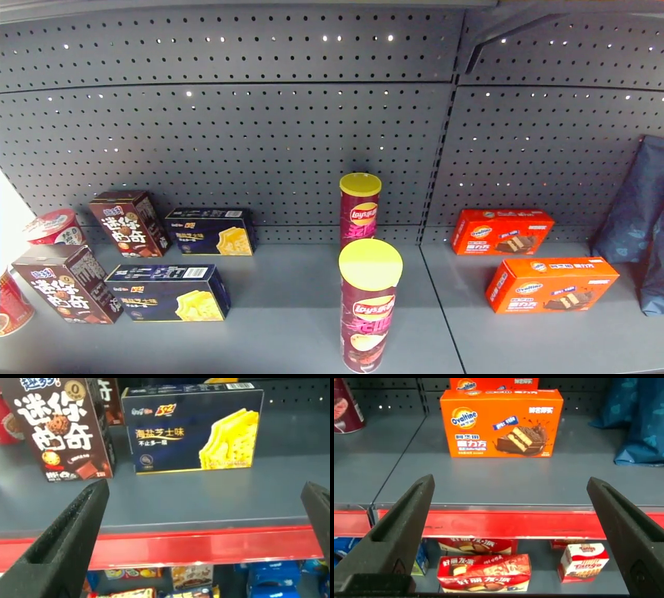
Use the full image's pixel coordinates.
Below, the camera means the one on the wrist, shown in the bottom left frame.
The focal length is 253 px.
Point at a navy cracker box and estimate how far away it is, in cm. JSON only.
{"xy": [193, 430], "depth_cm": 30.1}
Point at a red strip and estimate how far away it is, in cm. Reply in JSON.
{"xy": [200, 541], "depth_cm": 26.8}
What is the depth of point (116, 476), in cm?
33.3
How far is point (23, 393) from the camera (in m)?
0.252
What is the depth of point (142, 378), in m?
0.393
